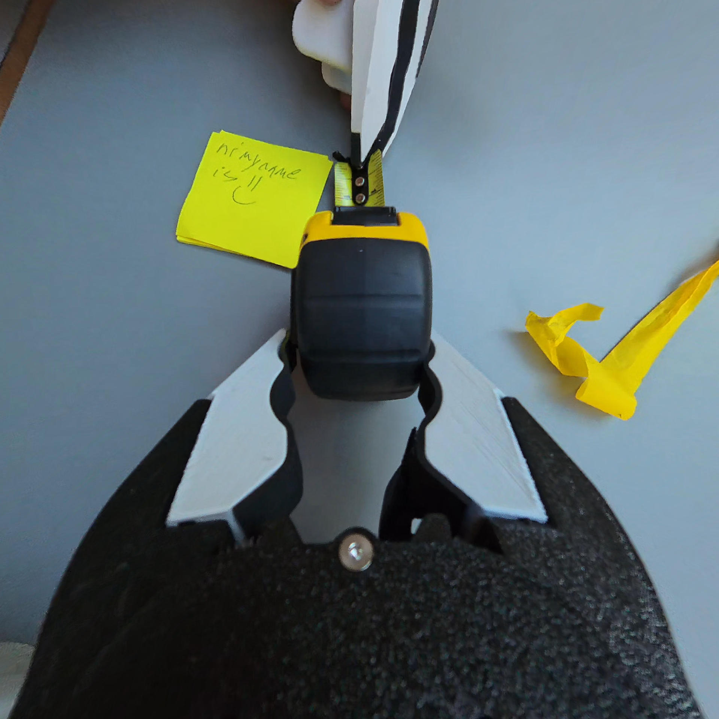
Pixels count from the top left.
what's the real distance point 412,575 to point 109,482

A straight line from point 412,575 to point 109,482 would be 18.3 centimeters long.

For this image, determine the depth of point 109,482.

Point 109,482 lies at roughly 16.1 centimeters from the camera.

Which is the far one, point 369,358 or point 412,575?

Between point 369,358 and point 412,575, the one lying at greater depth is point 369,358.

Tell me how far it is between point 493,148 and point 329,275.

The distance separating point 493,148 and point 329,275 is roughly 18.0 centimeters.

